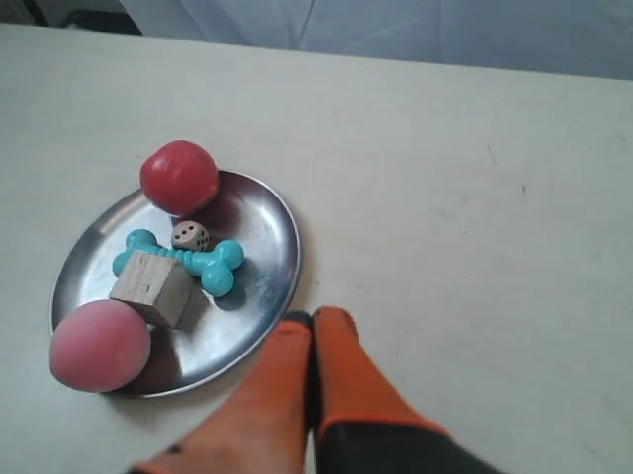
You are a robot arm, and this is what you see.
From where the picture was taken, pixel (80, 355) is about 15.6 in away.
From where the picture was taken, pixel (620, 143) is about 19.8 in away.
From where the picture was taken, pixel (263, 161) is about 23.1 in away.
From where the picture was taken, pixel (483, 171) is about 20.3 in away.
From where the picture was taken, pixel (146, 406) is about 17.3 in away.
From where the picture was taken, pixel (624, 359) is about 15.2 in away.
